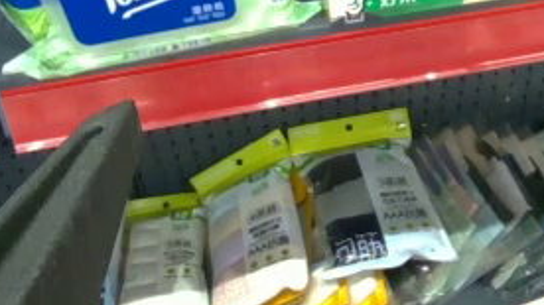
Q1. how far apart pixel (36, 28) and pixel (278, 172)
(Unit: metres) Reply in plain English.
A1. The distance of pixel (36, 28) from pixel (278, 172) is about 0.461 m.

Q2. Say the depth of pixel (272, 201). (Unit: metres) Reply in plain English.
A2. Pixel (272, 201) sits 0.779 m from the camera.

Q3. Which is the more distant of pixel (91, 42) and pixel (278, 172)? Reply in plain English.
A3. Between pixel (278, 172) and pixel (91, 42), the one that lies farther from the camera is pixel (278, 172).

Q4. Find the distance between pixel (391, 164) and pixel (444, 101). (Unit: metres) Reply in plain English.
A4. The 3D distance between pixel (391, 164) and pixel (444, 101) comes to 0.136 m.

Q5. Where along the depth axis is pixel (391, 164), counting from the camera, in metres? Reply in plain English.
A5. The depth at pixel (391, 164) is 0.777 m.

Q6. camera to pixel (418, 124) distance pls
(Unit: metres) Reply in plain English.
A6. The estimated depth of pixel (418, 124) from the camera is 0.858 m.

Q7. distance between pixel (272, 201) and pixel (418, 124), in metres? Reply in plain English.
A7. A straight line from pixel (272, 201) to pixel (418, 124) would be 0.233 m long.

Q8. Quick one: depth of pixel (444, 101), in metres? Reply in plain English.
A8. The camera sees pixel (444, 101) at a depth of 0.844 m.

